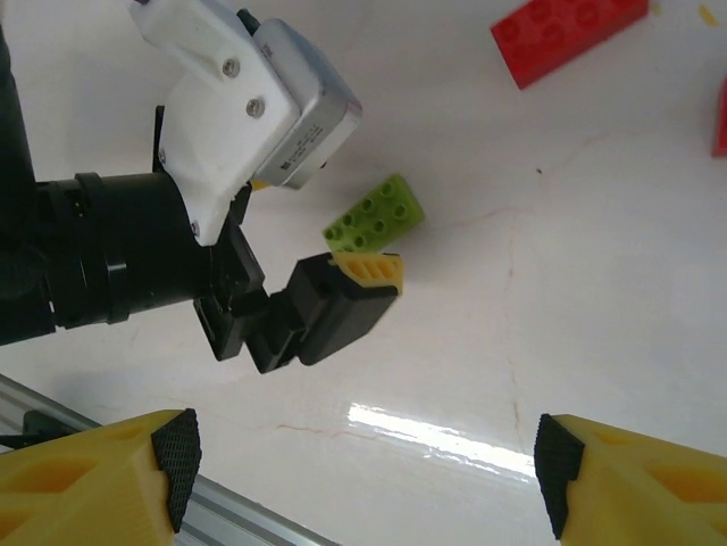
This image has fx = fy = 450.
(1) What's the camera-distance offset of point (312, 431) beyond point (40, 224) (m)? Return JSON.
Solution: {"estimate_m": 0.162}
(2) What's the camera-distance offset of point (113, 93) beyond point (537, 204) (m)? Return JSON.
Solution: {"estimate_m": 0.205}
(3) What's the camera-distance offset of point (393, 473) beyond point (398, 284) (m)? Return JSON.
Solution: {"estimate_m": 0.067}
(4) i need the depth for point (437, 366)
(in m) Return JSON.
Solution: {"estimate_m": 0.263}
